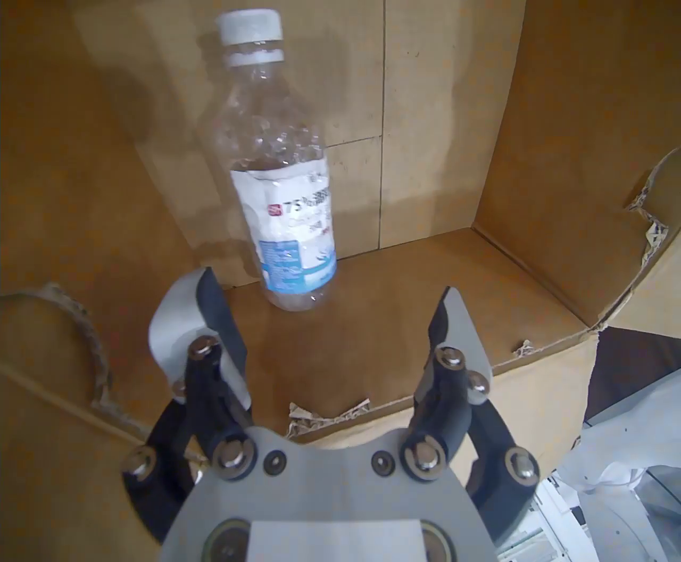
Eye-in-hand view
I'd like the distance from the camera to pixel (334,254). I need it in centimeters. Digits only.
20.2
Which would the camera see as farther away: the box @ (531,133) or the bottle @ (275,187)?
box
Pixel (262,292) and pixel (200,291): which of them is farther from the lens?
pixel (262,292)
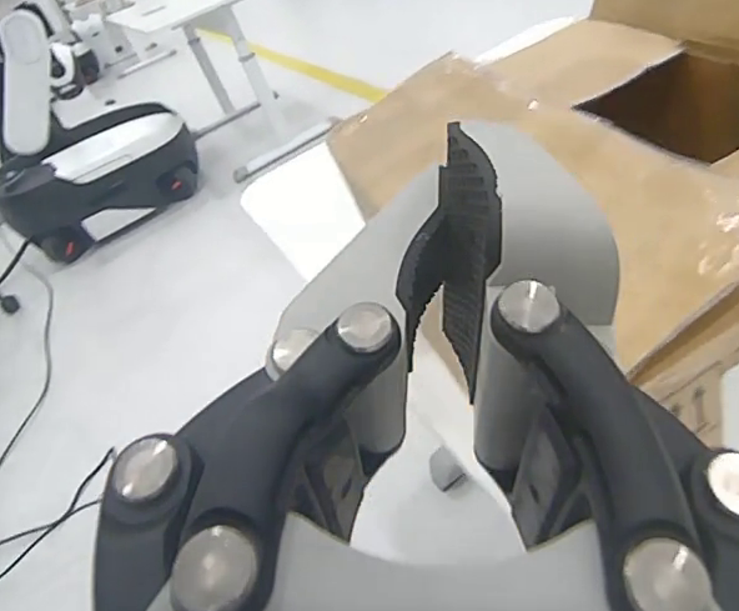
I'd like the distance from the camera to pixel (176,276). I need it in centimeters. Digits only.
194.8
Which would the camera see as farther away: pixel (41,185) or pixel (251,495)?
pixel (41,185)
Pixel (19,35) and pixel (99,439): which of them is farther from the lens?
pixel (19,35)
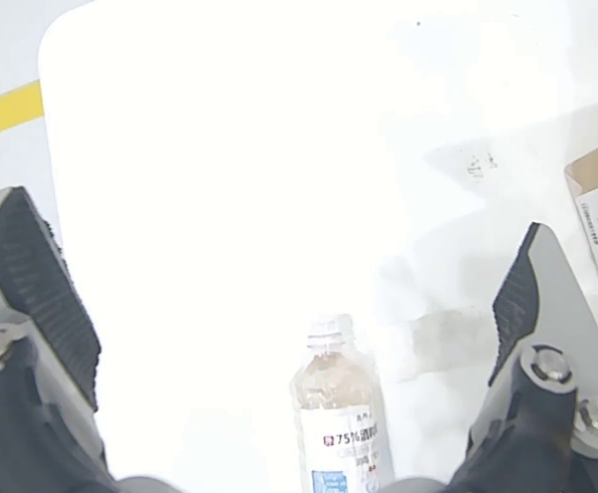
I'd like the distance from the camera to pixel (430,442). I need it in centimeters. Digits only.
40.8
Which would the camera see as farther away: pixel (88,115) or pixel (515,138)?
pixel (88,115)
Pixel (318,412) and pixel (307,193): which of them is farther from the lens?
pixel (307,193)
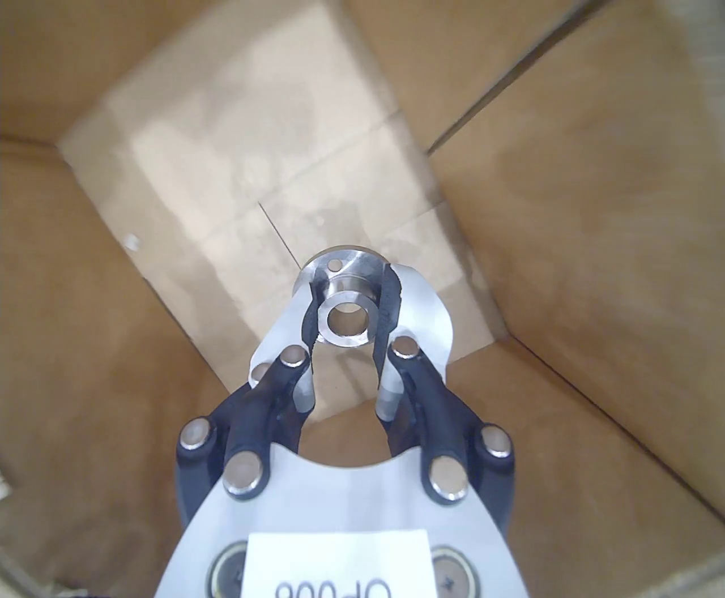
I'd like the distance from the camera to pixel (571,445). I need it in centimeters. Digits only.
11.0
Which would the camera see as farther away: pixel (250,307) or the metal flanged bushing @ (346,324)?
pixel (250,307)
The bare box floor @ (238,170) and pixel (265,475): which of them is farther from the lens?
bare box floor @ (238,170)
